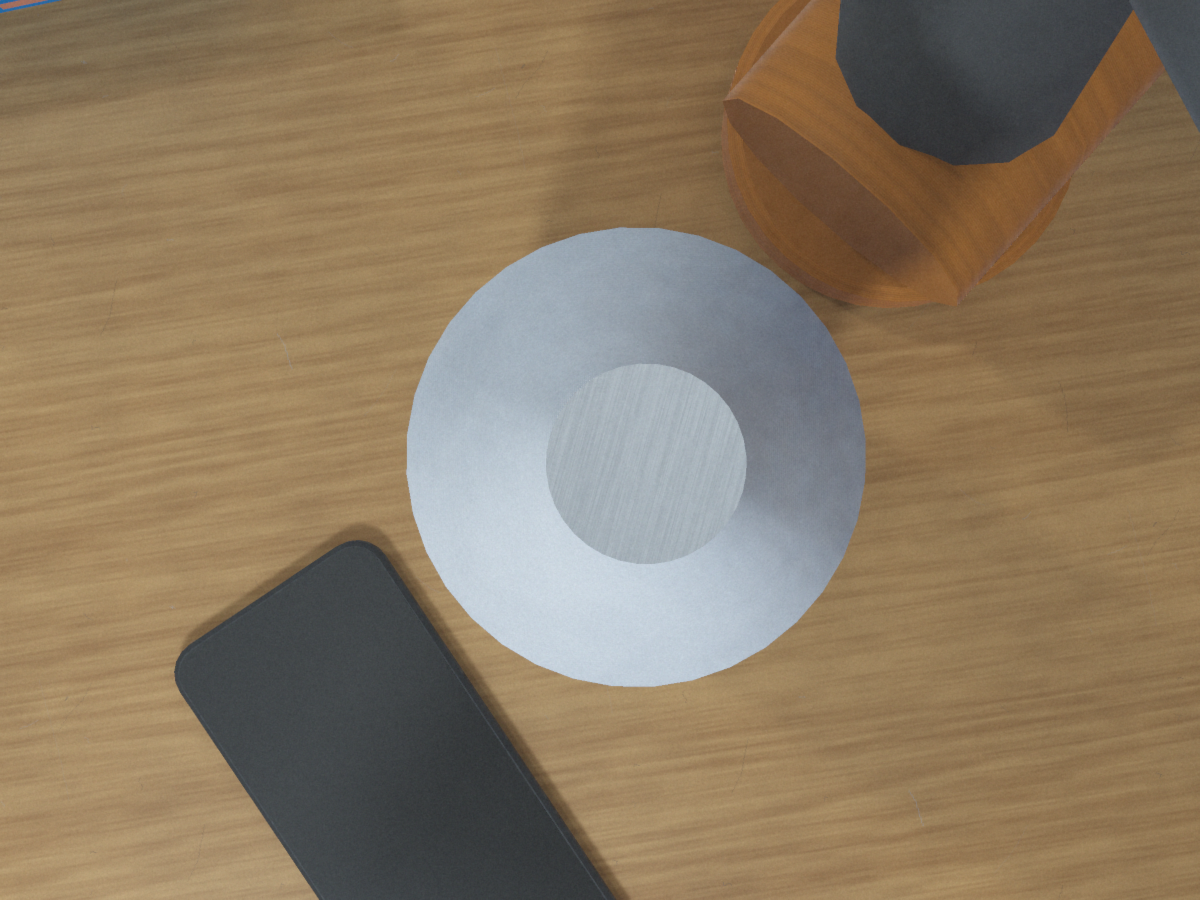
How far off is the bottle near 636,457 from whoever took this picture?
11.0 inches.
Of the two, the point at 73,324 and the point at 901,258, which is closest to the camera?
The point at 901,258.
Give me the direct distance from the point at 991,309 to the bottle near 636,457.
13.2 inches.
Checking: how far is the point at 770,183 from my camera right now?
21.9 inches.
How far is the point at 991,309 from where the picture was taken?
23.3 inches.
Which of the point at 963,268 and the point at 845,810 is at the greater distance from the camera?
The point at 845,810.
